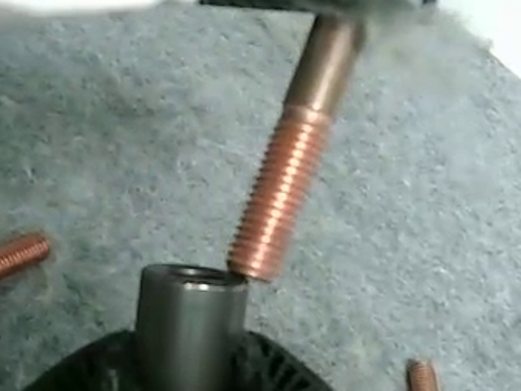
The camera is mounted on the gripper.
End to end, the copper bolt near (334, 40) spans about 0.044 m.
